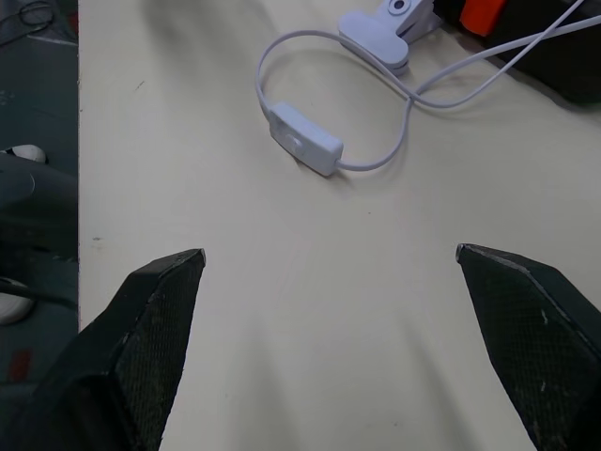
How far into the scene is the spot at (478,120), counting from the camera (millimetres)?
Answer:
I'd say 285 mm.
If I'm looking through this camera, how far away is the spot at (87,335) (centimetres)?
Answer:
Looks like 6.1 cm.
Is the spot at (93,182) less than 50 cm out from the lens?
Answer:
yes
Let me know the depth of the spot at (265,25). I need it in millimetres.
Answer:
The depth is 328 mm.
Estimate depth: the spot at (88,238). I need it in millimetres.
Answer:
That's 222 mm.
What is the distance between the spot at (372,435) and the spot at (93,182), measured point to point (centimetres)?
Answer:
They're about 22.1 cm apart.
